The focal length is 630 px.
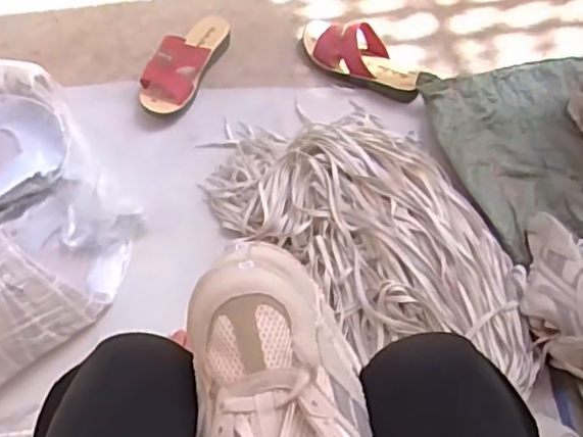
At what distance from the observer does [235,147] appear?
3.322 feet

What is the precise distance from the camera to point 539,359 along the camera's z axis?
804 millimetres

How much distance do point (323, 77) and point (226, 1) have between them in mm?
256

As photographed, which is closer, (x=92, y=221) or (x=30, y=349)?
(x=30, y=349)

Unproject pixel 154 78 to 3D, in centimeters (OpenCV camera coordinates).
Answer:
(-22.6, -23.2, 103.3)

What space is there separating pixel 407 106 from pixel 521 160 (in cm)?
20.7

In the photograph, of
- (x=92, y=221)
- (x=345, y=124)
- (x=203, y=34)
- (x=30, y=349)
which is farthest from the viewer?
(x=203, y=34)

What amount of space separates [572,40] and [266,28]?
1.879ft

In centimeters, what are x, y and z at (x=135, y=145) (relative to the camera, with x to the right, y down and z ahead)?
(-25.6, -12.0, 102.4)

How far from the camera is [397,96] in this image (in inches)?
42.24

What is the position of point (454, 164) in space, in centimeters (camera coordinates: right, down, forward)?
(25.2, -8.3, 96.4)

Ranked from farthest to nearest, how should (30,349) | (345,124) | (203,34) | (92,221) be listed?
(203,34)
(345,124)
(92,221)
(30,349)

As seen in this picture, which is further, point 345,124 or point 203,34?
point 203,34

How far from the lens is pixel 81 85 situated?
106.1 centimetres

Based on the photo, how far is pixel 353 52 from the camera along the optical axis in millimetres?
1076

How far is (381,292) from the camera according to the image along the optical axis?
805 millimetres

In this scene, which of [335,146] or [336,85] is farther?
[336,85]

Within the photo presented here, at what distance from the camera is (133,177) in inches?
39.25

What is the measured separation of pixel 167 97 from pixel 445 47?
20.41 inches

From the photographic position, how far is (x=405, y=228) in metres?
0.837

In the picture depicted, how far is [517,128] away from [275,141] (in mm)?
412

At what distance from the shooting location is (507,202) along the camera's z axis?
3.106 feet

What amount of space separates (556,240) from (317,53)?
519mm
